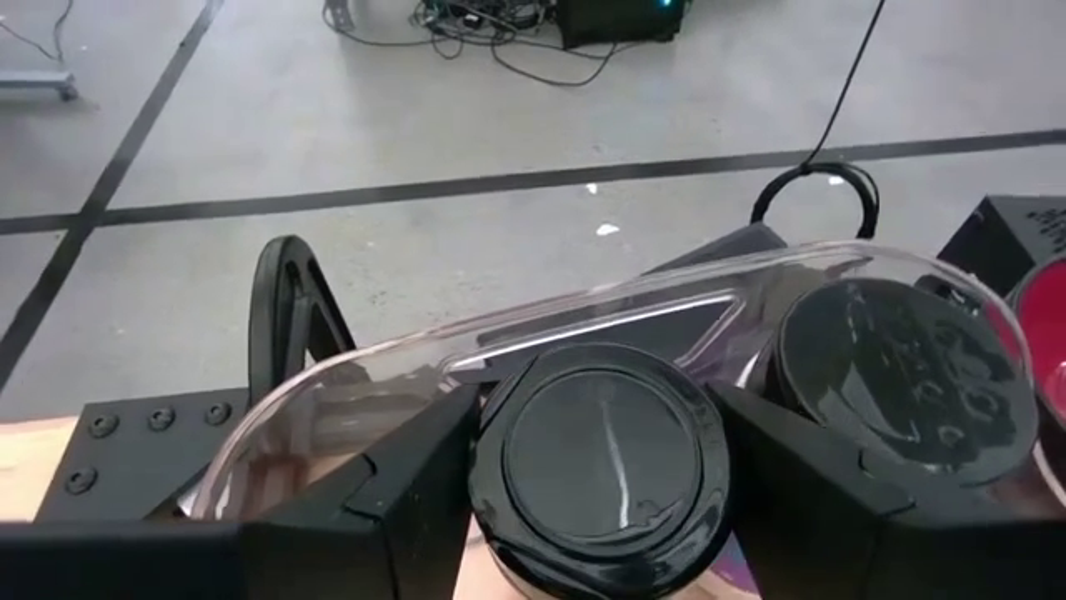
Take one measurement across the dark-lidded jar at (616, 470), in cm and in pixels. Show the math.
Physical size ≈ 4.1 cm
Endpoints: (472, 470), (728, 470)
Size in pixels = 728 − 472 = 256 px
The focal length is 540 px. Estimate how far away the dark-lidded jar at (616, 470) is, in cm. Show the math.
Depth = focal length × physical size / size in pixels = 540 × 4.1 / 256 = 8.6 cm
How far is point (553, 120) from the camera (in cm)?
175.5
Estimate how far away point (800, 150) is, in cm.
164.6
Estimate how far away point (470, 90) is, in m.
1.87
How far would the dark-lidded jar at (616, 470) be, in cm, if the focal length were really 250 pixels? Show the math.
Depth = focal length × physical size / size in pixels = 250 × 4.1 / 256 = 4.0 cm
